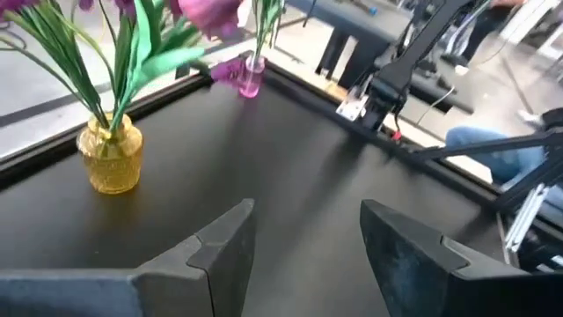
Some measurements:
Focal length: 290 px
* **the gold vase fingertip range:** 32.1 centimetres.
